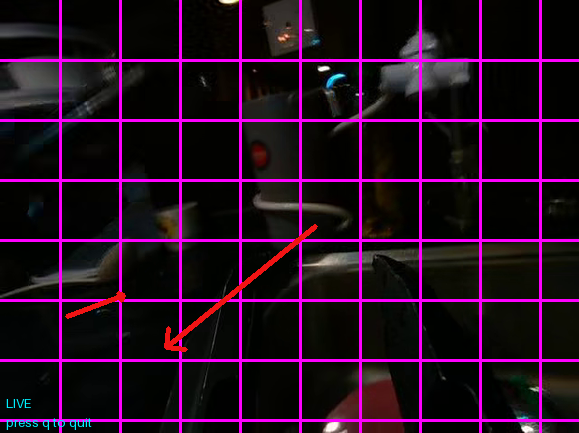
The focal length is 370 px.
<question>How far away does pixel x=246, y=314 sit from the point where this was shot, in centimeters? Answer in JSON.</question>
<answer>{"result_cm": 7.7}</answer>
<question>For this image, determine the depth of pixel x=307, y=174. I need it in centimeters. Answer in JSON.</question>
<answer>{"result_cm": 52.6}</answer>
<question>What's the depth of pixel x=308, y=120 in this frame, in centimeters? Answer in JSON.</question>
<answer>{"result_cm": 51.9}</answer>
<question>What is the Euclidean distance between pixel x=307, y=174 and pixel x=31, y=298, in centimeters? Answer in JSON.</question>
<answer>{"result_cm": 42.9}</answer>
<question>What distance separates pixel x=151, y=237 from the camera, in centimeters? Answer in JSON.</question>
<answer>{"result_cm": 66.1}</answer>
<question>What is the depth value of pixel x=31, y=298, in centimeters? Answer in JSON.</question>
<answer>{"result_cm": 51.2}</answer>
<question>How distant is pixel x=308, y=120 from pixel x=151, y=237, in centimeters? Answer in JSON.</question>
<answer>{"result_cm": 35.8}</answer>
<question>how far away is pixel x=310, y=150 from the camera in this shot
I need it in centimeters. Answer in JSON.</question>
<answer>{"result_cm": 52.5}</answer>
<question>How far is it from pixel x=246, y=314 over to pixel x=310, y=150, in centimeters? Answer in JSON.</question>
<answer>{"result_cm": 46.3}</answer>
